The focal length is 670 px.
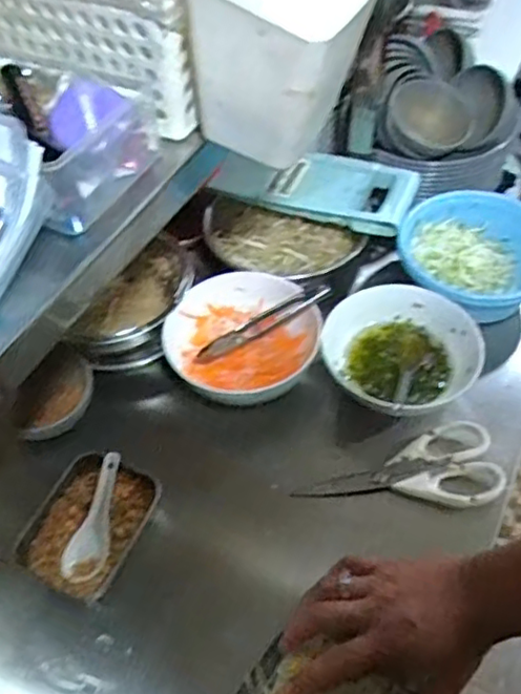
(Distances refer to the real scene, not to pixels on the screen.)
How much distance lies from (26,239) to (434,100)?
2.325 ft

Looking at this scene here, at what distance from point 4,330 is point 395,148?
656mm

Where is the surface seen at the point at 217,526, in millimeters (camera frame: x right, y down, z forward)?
(-69, 290, 1093)

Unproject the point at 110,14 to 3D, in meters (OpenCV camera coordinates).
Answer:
(-0.094, -0.210, 0.414)

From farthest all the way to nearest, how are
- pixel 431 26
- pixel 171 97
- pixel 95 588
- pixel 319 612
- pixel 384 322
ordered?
1. pixel 431 26
2. pixel 384 322
3. pixel 95 588
4. pixel 319 612
5. pixel 171 97

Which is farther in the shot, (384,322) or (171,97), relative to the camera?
(384,322)

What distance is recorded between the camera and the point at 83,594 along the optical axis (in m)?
0.642

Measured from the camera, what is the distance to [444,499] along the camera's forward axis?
0.699 meters

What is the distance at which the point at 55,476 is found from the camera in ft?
2.863

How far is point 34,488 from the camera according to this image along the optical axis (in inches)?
33.82

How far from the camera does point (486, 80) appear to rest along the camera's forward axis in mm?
893

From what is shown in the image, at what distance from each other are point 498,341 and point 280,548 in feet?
1.645

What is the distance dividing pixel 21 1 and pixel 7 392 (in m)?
0.431

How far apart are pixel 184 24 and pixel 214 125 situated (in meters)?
0.069

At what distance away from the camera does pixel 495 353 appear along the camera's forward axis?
33.30 inches

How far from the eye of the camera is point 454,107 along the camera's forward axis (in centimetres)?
92.6

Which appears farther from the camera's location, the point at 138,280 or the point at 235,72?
the point at 138,280

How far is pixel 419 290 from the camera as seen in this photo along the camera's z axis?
31.30 inches

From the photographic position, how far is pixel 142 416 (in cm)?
91.3

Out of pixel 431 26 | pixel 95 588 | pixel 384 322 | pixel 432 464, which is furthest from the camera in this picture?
pixel 431 26

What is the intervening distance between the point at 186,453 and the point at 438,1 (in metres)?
0.948

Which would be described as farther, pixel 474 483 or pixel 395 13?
pixel 395 13

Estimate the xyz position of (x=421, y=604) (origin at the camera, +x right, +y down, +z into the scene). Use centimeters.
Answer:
(12.8, 20.5, 53.9)
